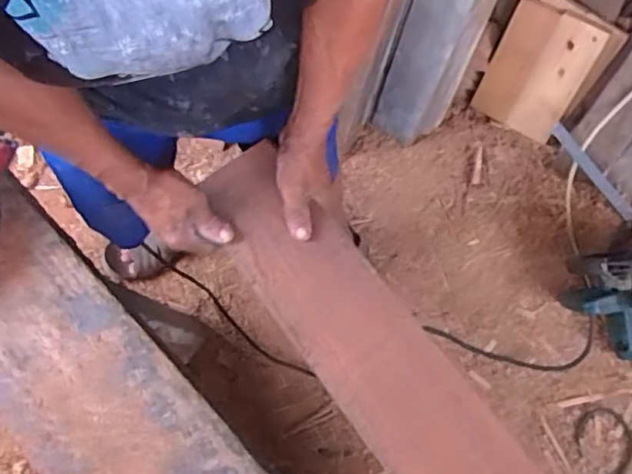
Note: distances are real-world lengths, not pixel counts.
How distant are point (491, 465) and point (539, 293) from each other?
0.760 metres

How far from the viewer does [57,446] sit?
27.66 inches

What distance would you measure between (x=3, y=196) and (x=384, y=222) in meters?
0.804

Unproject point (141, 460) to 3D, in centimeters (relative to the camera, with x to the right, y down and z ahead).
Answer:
(-19.3, 24.6, 69.0)

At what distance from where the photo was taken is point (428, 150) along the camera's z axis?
1.411 metres

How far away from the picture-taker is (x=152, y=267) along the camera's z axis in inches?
51.13

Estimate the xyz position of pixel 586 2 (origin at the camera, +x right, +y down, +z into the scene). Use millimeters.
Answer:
(588, -510, 1310)

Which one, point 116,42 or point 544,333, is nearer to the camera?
point 116,42

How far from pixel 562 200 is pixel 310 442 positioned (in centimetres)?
75.7

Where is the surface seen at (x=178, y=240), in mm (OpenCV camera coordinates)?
(-159, 4, 706)

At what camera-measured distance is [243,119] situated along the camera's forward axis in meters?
0.731

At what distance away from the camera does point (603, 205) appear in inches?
52.82

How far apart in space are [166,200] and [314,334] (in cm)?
21.9

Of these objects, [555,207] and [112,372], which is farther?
[555,207]

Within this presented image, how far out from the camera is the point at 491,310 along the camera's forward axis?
52.81 inches

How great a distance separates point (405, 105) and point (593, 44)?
416 millimetres

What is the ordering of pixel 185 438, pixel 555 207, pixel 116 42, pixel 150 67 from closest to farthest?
pixel 116 42 → pixel 150 67 → pixel 185 438 → pixel 555 207

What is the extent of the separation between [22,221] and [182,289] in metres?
0.521

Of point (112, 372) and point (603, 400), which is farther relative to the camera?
point (603, 400)

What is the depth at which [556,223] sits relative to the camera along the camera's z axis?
4.448 ft

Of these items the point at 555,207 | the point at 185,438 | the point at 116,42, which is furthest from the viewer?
the point at 555,207

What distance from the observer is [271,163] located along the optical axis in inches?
29.50

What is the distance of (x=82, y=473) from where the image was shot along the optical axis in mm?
696
